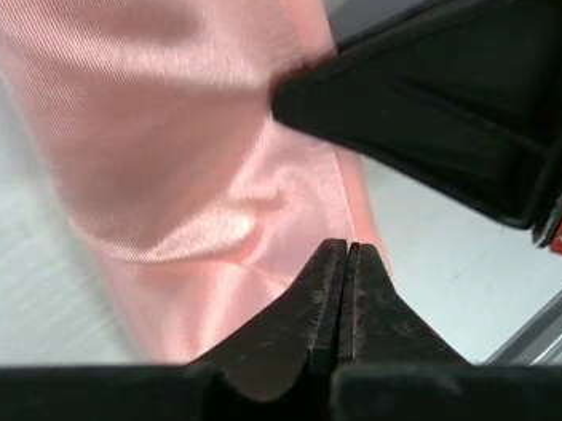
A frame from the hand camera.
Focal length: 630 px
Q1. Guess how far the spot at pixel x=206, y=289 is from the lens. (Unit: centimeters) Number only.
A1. 19.7

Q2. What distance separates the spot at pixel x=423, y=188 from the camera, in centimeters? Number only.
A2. 24.4

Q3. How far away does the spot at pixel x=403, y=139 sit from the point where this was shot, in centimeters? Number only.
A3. 16.7

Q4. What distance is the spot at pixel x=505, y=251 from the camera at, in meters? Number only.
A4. 0.290

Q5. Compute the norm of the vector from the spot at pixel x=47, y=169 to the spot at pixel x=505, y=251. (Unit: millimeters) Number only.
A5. 208

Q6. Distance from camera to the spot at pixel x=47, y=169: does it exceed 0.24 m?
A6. no

